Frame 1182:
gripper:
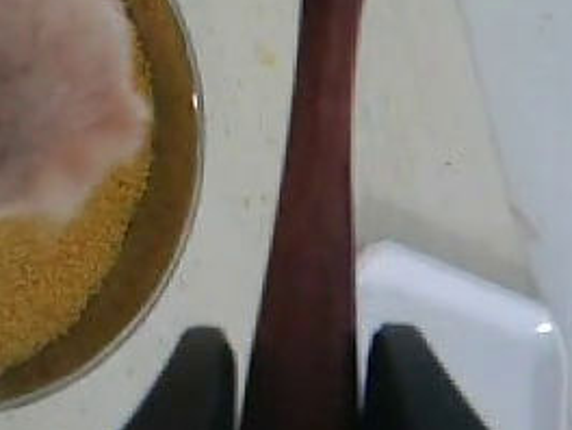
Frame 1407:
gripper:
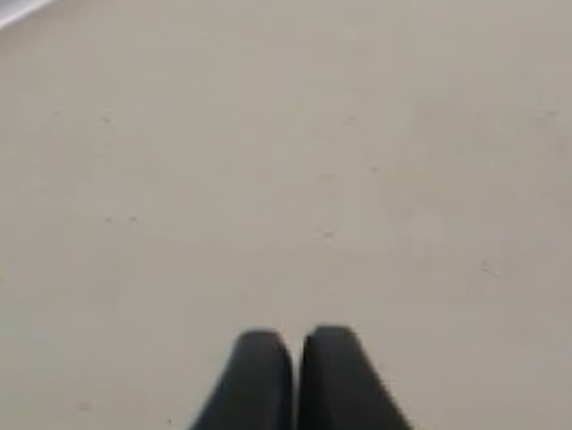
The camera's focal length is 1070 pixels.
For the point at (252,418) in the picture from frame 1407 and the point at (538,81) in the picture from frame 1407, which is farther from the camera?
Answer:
The point at (538,81) in the picture from frame 1407
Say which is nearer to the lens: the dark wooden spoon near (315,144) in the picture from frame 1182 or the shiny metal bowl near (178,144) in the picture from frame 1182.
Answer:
The dark wooden spoon
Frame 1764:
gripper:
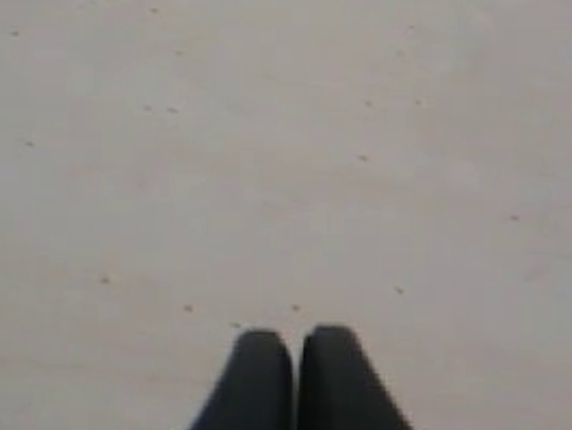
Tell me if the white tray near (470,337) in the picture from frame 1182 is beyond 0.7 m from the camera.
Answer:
No
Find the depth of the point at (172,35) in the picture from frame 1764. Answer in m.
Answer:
0.385 m
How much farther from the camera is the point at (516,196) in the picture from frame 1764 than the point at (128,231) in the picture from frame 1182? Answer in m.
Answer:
0.068 m
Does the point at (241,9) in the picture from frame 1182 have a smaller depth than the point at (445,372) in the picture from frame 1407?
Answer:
No
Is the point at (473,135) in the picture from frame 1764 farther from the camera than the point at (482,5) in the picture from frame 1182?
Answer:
No
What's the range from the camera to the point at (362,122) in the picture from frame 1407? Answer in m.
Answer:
0.423 m
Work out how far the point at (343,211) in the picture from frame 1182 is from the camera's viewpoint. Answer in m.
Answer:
0.103 m
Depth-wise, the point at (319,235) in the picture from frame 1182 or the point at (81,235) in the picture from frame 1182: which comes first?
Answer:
The point at (319,235) in the picture from frame 1182
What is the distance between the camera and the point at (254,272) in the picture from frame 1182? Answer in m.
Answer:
0.416 m
